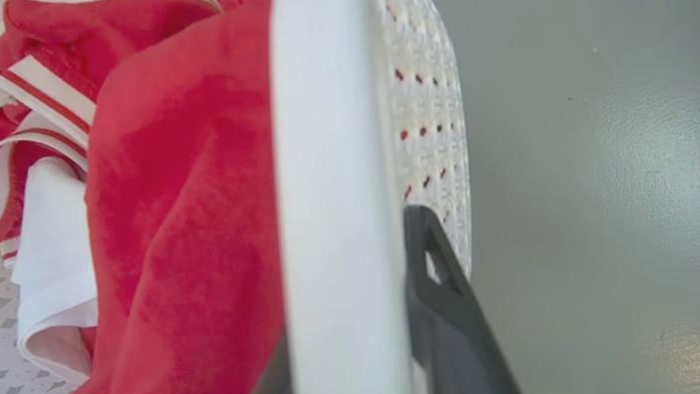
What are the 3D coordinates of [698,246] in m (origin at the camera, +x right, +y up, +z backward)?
(0.155, -0.022, -0.211)

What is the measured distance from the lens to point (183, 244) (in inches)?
5.12

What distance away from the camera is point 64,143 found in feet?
0.705

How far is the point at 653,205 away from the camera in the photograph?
21.5cm

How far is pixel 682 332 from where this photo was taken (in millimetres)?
217

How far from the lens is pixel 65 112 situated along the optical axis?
0.204 metres

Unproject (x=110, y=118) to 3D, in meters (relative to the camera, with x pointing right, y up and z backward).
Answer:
(-0.070, 0.023, -0.145)

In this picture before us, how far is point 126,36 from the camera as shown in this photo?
0.196 meters

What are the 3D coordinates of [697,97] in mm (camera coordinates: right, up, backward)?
(152, 43, -206)

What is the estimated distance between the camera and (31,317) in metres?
0.209

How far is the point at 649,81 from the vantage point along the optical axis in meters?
0.213

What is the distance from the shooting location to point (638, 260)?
8.65 inches
